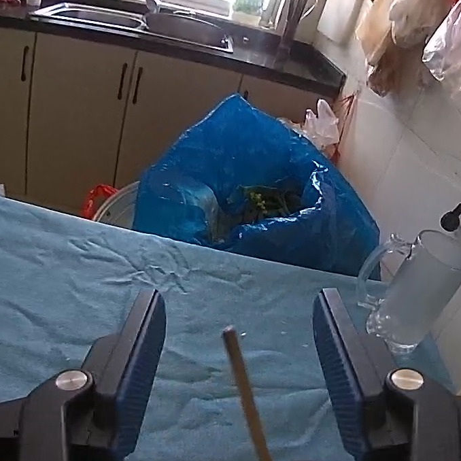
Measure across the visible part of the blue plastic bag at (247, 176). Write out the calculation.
Real span ≈ 39.7 cm
Edge pixels: (162, 157), (363, 202)
Span in the image = √((363 - 162)² + (202 - 157)²) = 206 px
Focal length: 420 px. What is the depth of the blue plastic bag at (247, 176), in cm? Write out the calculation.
Depth = focal length × real span / span in the image = 420 × 39.7 / 206 = 80.9 cm
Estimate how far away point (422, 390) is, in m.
0.07
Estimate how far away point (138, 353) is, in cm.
8.9
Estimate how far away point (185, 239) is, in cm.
74.0
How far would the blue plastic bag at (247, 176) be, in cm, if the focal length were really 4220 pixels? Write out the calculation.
Depth = focal length × real span / span in the image = 4220 × 39.7 / 206 = 813.3 cm
